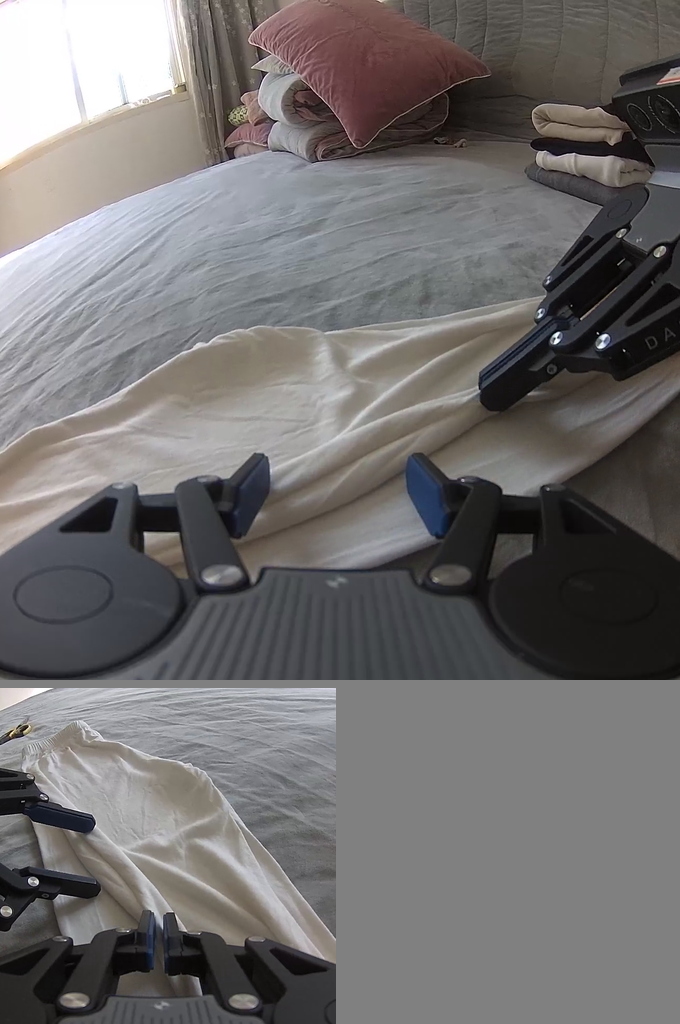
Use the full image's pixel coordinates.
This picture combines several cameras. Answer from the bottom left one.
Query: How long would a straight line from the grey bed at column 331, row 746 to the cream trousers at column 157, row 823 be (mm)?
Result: 279 millimeters
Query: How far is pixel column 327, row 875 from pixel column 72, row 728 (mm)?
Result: 416 millimeters
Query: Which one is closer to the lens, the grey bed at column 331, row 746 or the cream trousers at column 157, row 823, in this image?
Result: the cream trousers
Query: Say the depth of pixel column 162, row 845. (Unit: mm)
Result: 227 millimeters
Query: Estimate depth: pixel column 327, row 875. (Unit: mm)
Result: 189 millimeters
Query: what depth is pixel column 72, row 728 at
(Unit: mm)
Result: 416 millimeters
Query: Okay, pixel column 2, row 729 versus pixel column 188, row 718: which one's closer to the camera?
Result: pixel column 188, row 718
